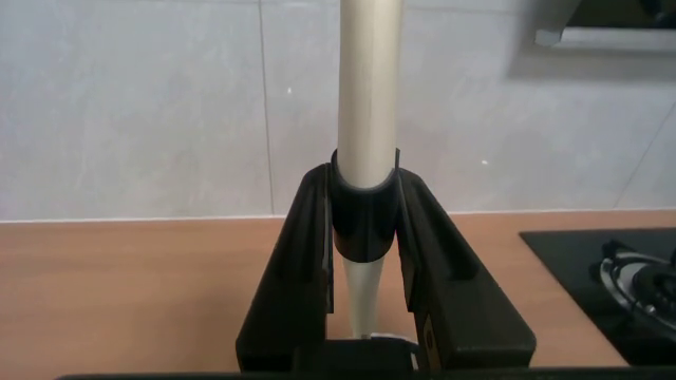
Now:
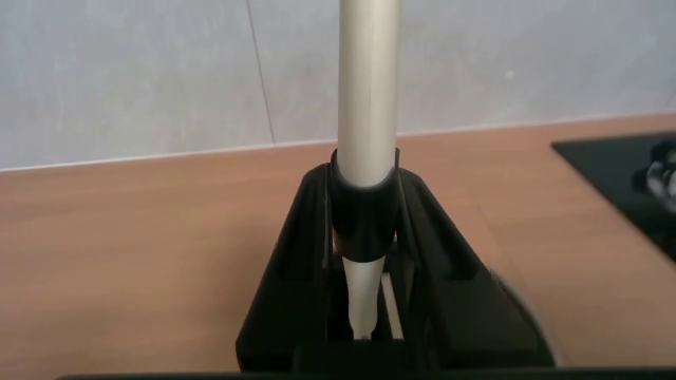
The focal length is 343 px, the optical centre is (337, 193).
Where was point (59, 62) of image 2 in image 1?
[89, 131]
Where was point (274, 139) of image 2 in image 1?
[273, 211]
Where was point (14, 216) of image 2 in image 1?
[20, 270]
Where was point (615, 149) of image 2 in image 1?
[573, 242]
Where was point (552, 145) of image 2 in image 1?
[520, 234]
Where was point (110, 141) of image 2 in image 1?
[119, 201]
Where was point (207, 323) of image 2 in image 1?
out of view
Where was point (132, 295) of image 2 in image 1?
[132, 359]
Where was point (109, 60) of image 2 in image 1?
[134, 133]
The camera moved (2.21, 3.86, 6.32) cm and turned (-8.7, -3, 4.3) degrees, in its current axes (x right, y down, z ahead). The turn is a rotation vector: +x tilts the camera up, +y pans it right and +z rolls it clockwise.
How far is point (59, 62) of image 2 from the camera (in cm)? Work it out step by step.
Match in image 1: (89, 131)
Lens distortion: small
With the camera's turn undone = (89, 131) rotated by (8.7, 3, -4.3) degrees = (102, 97)
Parallax in x = 102 - 59 = 43 px
Pixels from centre = 102 - 337 = -235 px
Depth = (focal length · move right - pixels from centre · move ahead) / parallax = (343 · 2.21 - (-235) · 6.32) / 43 = (758.03 - (-1485.2)) / 43 = 2243.23 / 43 = 52.2 cm
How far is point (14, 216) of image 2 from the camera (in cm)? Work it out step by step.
Match in image 1: (20, 270)
Lens distortion: too large to triangulate
Depth ≈ 49.0 cm
